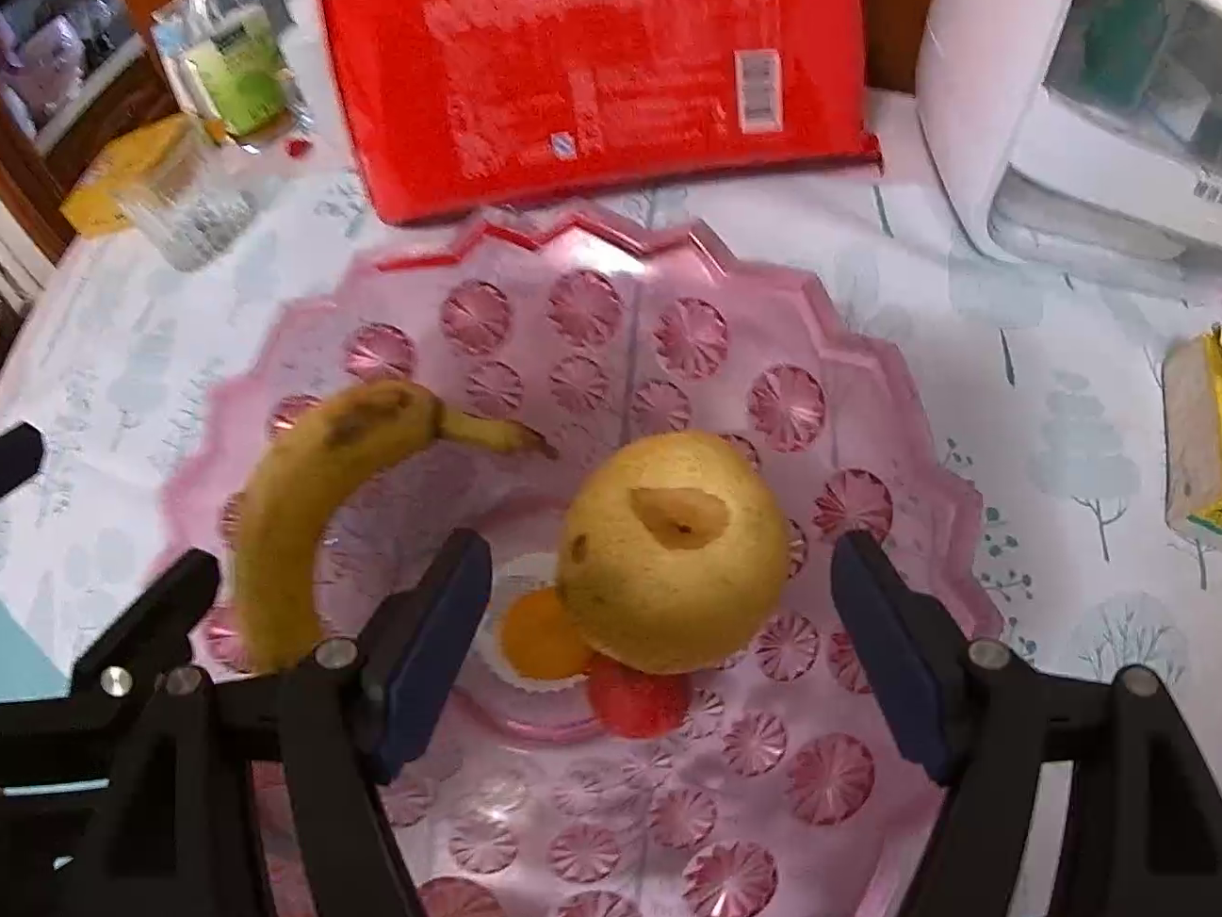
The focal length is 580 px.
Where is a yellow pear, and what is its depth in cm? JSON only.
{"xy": [674, 556], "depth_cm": 14.2}
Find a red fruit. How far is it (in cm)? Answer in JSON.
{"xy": [636, 697], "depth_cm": 15.7}
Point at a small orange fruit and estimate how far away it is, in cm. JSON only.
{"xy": [542, 631], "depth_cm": 16.8}
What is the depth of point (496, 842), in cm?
13.8
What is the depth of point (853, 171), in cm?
31.8
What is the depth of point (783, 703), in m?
0.160
